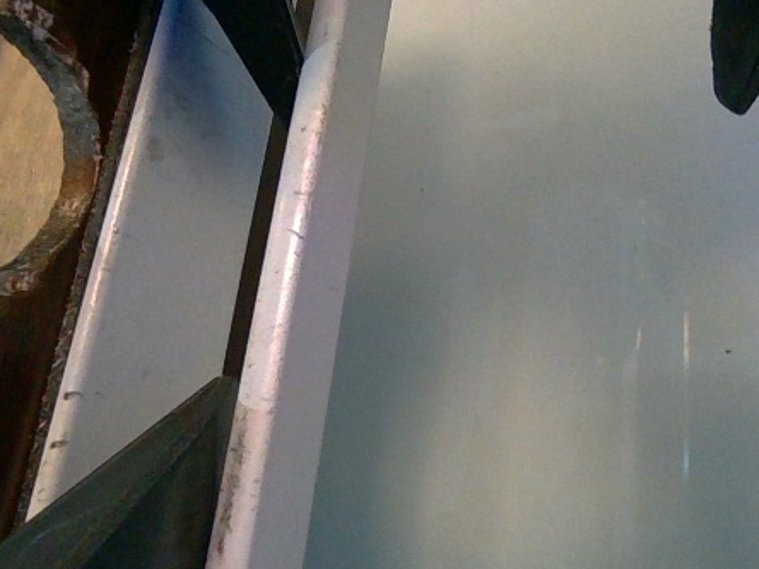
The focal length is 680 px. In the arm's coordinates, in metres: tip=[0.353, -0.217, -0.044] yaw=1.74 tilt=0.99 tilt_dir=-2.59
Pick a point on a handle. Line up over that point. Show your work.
Handle: at (308, 253)
Where the gripper would land: (695, 469)
Offset right in the image: about -0.019 m
Offset up in the image: about 0.018 m
Image right, in the arm's axes = (cos(yaw), sin(yaw)) = (cos(1.74), sin(1.74)) = (-0.168, 0.986)
Image up, in the arm's axes = (-sin(yaw), cos(yaw)) = (-0.986, -0.168)
Move = offset right * image right + offset up * image up = -0.019 * (-0.168, 0.986) + 0.018 * (-0.986, -0.168) = (-0.015, -0.022) m
Goal = tip + move = (0.353, -0.217) + (-0.015, -0.022) = (0.338, -0.239) m
Distance to move = sqrt((-0.015)^2 + (-0.022)^2) = 0.027 m
Lined up before the move (within 0.02 m)? 0.027 >= 0.02, so no
